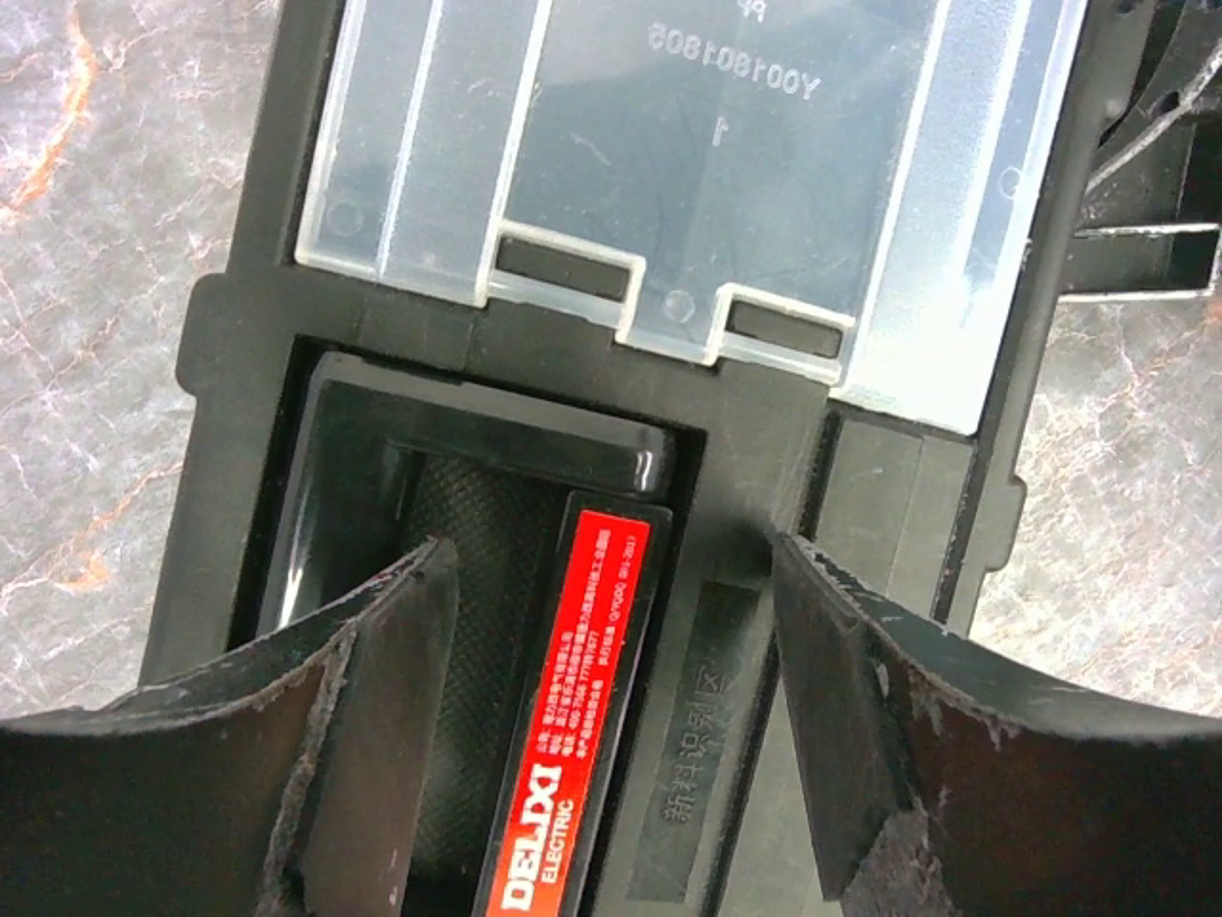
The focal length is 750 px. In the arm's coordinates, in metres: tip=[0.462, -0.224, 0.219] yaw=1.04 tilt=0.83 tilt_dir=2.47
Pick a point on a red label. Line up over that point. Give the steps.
Red label: at (564, 765)
Spot straight below the gripper: (612, 559)
Error right in the picture ≈ -0.010 m
Error up in the picture ≈ -0.042 m
Picture right, in the arm's axes = (cos(yaw), sin(yaw)) = (cos(1.04), sin(1.04)) = (0.506, 0.862)
Picture up, in the arm's axes = (-sin(yaw), cos(yaw)) = (-0.862, 0.506)
Move = error right · picture right + error up · picture up = -0.010 · (0.506, 0.862) + (-0.042) · (-0.862, 0.506) = (0.031, -0.030) m
Goal = tip + move = (0.462, -0.224) + (0.031, -0.030) = (0.493, -0.254) m
Distance to move = √(0.031² + (-0.030)²) = 0.043 m
Lined up before moving (within 0.02 m)? 0.043 ≥ 0.02, so no
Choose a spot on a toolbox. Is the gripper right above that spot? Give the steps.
Toolbox: at (230, 421)
Spot straight below the gripper: (612, 559)
Error right in the picture ≈ -0.072 m
Error up in the picture ≈ 0.027 m
Picture right, in the arm's axes = (cos(yaw), sin(yaw)) = (cos(1.04), sin(1.04)) = (0.506, 0.862)
Picture up, in the arm's axes = (-sin(yaw), cos(yaw)) = (-0.862, 0.506)
Move = error right · picture right + error up · picture up = -0.072 · (0.506, 0.862) + 0.027 · (-0.862, 0.506) = (-0.060, -0.048) m
Goal = tip + move = (0.462, -0.224) + (-0.060, -0.048) = (0.402, -0.272) m
Distance to move = √((-0.060)² + (-0.048)²) = 0.077 m
Lined up (within 0.02 m)? 0.077 ≥ 0.02, so no
